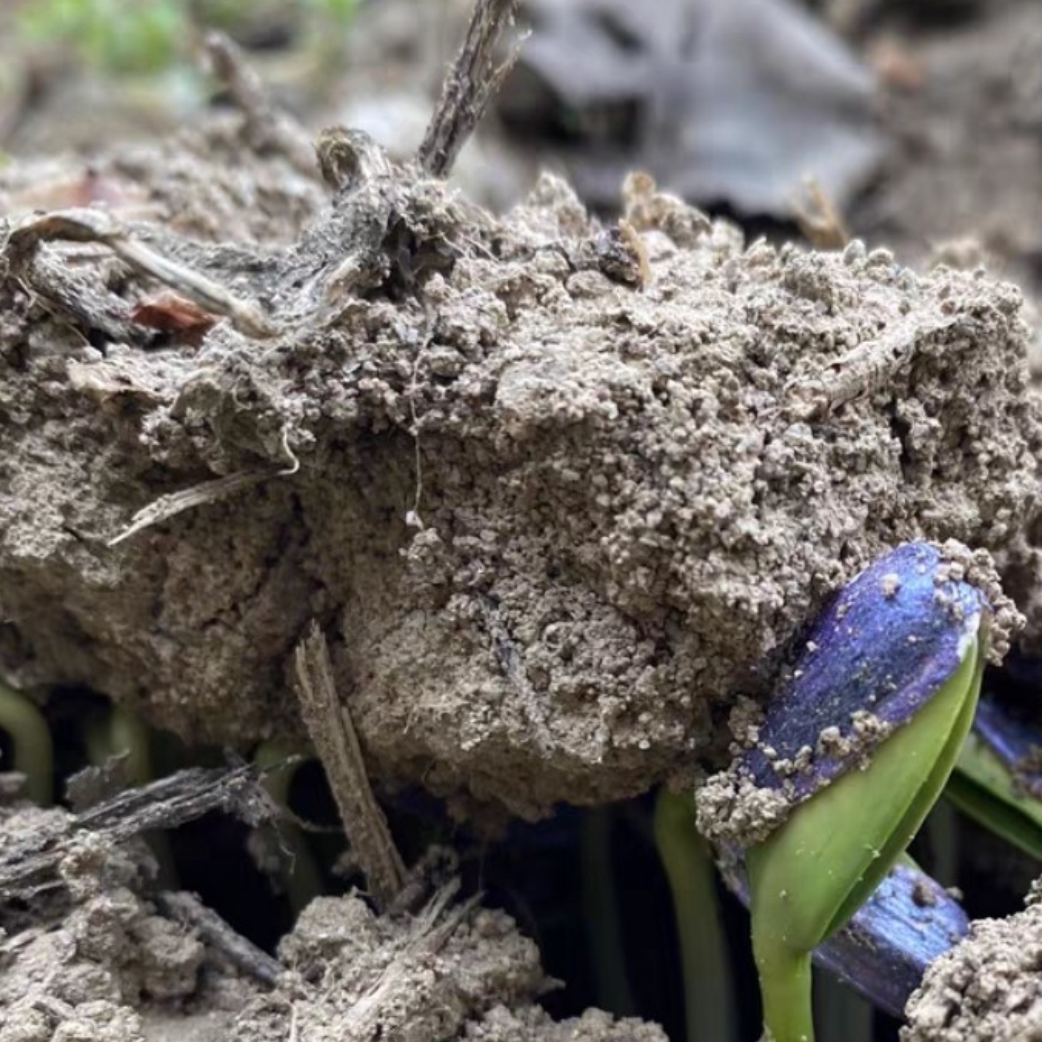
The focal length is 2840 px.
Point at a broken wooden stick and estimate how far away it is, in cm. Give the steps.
Position in the image: (345, 771)
Edges: (305, 634), (390, 908)
Span in pixels = sqrt((390 - 305)^2 + (908 - 634)^2) = 287 px
Actual span: about 1.8 cm
Distance = focal length * actual span / span in pixels = 2840 * 1.8 / 287 = 17.8 cm
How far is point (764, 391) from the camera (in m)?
0.168
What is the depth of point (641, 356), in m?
0.167
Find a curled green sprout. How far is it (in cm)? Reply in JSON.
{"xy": [851, 811], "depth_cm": 15.9}
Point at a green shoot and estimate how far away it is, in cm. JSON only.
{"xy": [828, 898], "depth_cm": 16.1}
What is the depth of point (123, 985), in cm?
18.1
